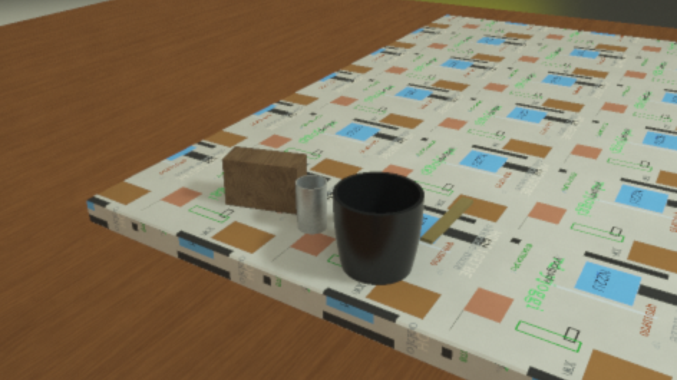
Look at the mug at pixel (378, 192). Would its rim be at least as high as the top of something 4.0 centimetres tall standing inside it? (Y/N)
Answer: Y
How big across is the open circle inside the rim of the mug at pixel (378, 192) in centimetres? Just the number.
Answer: 7.1
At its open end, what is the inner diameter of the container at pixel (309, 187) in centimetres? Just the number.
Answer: 2.8
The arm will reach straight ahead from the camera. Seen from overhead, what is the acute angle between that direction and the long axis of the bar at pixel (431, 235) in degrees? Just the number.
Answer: 34
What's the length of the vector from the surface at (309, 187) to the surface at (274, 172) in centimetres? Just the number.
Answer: 3.8
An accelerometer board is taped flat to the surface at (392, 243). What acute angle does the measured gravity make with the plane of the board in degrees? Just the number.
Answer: 4
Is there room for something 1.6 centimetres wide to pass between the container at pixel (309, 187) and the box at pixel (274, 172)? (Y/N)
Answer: N
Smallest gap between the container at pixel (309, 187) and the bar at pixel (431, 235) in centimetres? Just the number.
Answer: 9.2
